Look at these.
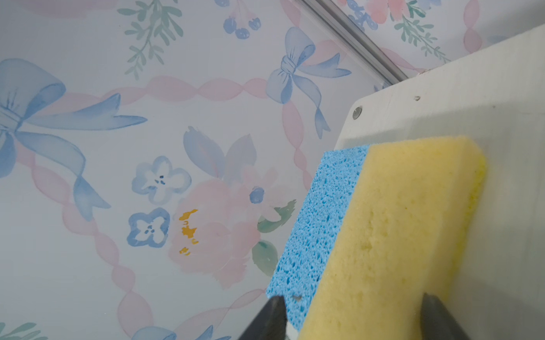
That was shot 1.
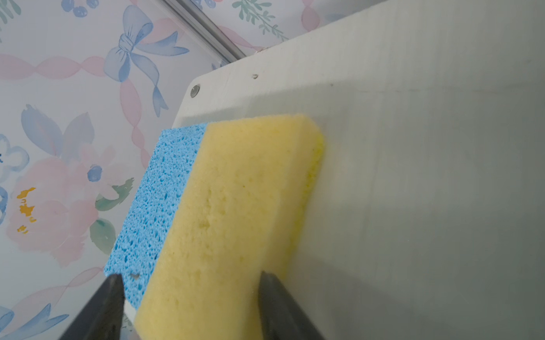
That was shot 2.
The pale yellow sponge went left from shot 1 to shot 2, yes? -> yes
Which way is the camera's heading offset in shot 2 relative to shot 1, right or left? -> right
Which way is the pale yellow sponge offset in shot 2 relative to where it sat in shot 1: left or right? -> left
